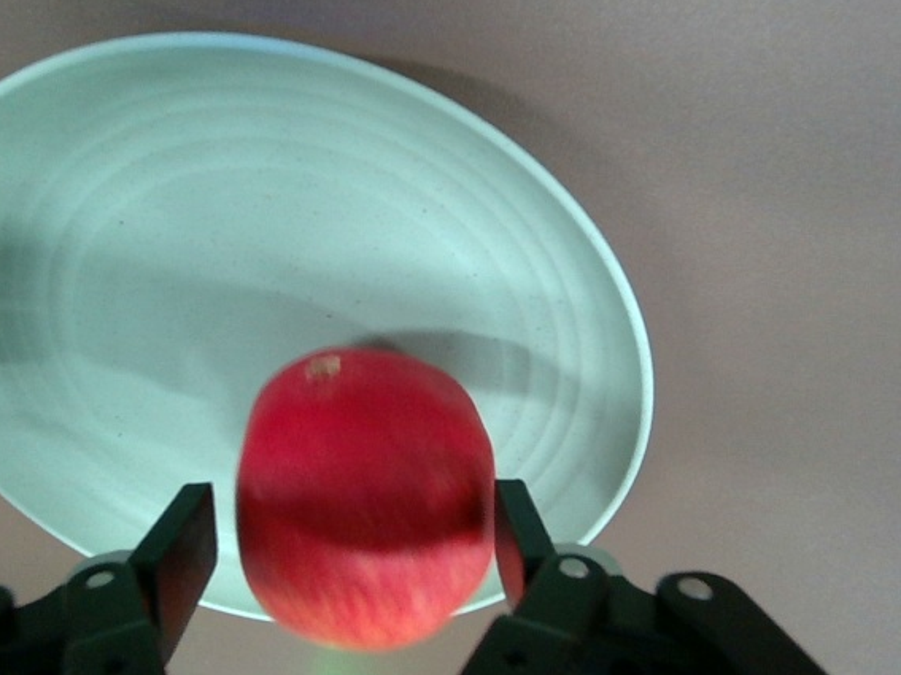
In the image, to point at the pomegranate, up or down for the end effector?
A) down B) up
B)
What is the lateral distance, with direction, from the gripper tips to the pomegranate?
right 0.4cm
